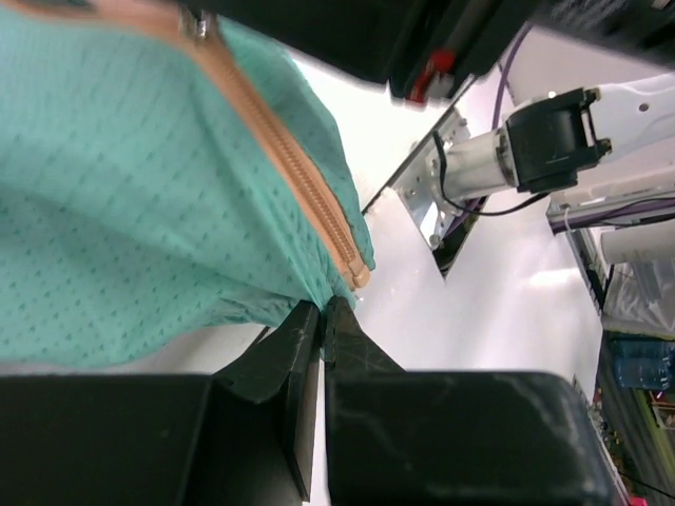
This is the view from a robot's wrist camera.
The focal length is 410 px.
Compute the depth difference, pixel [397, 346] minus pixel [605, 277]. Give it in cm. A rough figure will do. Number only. -54
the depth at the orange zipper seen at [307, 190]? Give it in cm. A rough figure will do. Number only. 13
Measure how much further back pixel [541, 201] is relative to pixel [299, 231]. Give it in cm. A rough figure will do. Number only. 58
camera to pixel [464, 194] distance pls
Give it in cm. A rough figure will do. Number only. 46
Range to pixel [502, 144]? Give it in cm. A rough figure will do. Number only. 41
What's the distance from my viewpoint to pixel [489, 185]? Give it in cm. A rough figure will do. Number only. 43
